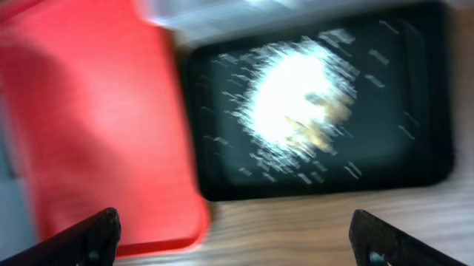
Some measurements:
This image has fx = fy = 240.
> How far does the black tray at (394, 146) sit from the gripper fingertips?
250 millimetres
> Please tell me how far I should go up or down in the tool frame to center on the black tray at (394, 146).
down 54 millimetres
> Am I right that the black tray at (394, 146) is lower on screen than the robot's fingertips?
no
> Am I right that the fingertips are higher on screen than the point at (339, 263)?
yes
